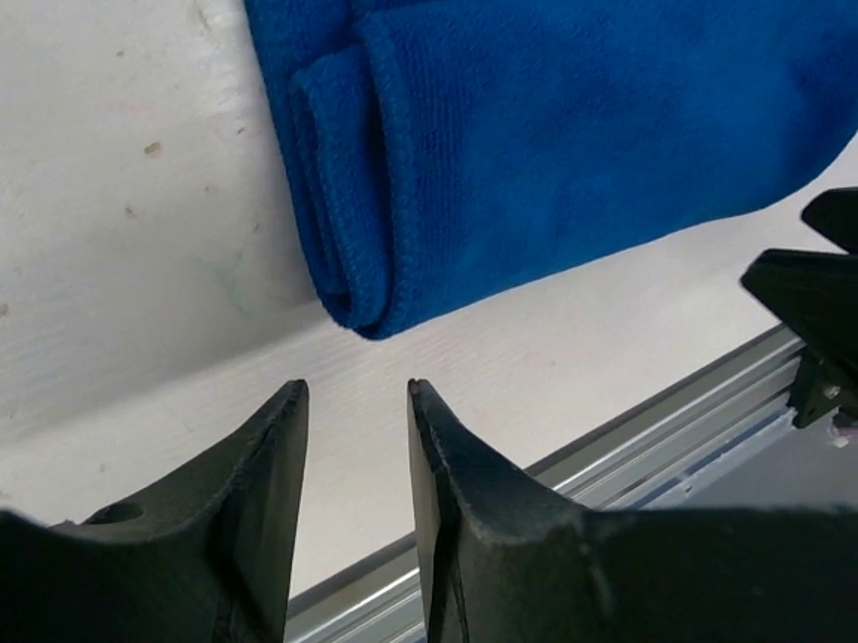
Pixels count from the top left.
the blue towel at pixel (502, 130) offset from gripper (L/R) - 3 centimetres to the right
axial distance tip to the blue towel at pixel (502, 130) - 3 centimetres
